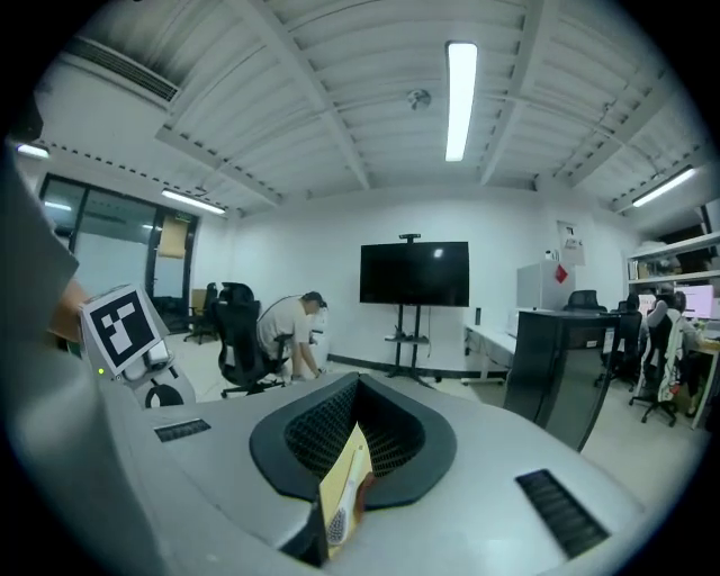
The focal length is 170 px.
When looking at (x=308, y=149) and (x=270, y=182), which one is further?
(x=270, y=182)

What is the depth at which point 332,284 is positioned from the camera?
405.7 cm

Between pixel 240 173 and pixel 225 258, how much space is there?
10.956 ft

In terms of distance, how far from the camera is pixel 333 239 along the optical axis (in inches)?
164.19

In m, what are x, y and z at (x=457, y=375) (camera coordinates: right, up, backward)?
(2.121, -1.687, -2.890)

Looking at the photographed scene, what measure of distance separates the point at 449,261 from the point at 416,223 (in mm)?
1363

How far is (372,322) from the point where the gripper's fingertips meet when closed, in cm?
360.5

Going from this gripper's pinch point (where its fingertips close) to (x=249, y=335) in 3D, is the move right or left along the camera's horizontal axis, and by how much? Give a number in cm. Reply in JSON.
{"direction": "left", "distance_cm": 133.4}

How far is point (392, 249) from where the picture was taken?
3072 millimetres

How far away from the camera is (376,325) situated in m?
3.591

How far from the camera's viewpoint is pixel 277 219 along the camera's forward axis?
4.896 meters

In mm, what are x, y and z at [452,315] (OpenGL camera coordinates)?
(2021, -483, -3085)

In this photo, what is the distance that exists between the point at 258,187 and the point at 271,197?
53.5cm

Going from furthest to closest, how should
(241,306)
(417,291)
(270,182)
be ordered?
(270,182), (417,291), (241,306)

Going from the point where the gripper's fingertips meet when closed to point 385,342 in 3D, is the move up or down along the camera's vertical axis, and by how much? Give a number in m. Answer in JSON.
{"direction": "down", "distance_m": 1.033}

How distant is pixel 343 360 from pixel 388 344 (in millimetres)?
1115

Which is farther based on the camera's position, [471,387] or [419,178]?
[419,178]

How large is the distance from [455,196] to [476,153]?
1.047 m

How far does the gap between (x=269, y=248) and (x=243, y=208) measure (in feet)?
7.442

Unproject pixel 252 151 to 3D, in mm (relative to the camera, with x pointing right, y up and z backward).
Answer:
(-2214, 3131, -2812)

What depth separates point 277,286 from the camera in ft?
15.175

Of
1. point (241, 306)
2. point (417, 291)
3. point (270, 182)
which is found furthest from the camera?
point (270, 182)

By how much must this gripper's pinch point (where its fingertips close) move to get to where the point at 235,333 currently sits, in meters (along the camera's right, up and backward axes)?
(-1.517, -0.498, -1.830)

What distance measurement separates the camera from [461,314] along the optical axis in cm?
302.7

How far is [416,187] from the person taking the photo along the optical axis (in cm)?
356.6

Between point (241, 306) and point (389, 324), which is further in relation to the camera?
point (389, 324)

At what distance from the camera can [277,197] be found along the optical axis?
15.364ft
